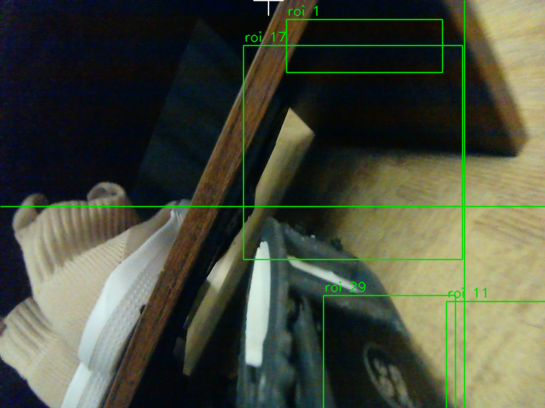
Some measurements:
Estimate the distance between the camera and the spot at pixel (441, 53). approximately 105 millimetres
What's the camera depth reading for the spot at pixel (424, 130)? approximately 162 millimetres
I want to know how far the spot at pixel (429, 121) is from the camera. approximately 151 millimetres
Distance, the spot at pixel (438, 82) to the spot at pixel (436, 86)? approximately 4 millimetres
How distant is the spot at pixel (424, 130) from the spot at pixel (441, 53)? approximately 67 millimetres
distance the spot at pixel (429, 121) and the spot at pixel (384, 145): approximately 66 millimetres
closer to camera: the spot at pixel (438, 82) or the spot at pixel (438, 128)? the spot at pixel (438, 82)
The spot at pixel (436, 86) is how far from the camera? approximately 123 millimetres
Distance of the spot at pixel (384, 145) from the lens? approximately 216 millimetres
